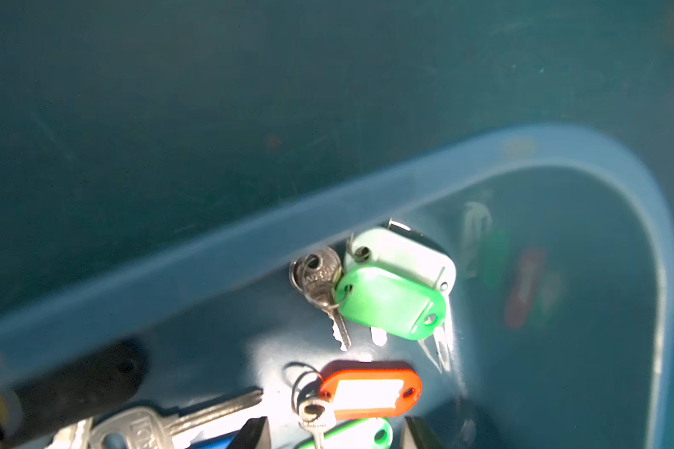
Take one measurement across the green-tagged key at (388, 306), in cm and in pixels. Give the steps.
Actual span ~ 2.0 cm
Edges: (381, 328), (400, 276)
Span in pixels = sqrt((400 - 381)**2 + (328 - 276)**2) = 55 px
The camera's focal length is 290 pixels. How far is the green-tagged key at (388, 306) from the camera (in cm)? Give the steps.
Distance = focal length * actual span / span in pixels = 290 * 2.0 / 55 = 10.5 cm
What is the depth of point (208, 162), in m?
0.09
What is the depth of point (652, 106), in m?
0.14
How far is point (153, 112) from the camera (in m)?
0.08
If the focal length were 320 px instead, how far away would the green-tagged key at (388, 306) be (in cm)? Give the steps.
Distance = focal length * actual span / span in pixels = 320 * 2.0 / 55 = 11.6 cm
